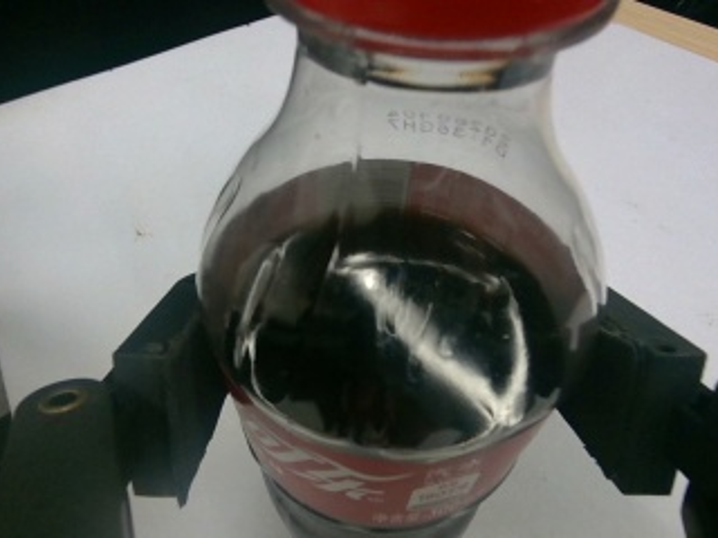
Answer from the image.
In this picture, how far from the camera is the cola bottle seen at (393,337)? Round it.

About 7 centimeters from the camera.

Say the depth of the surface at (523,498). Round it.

About 18 centimeters from the camera.

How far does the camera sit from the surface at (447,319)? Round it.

Estimated at 7 centimeters.

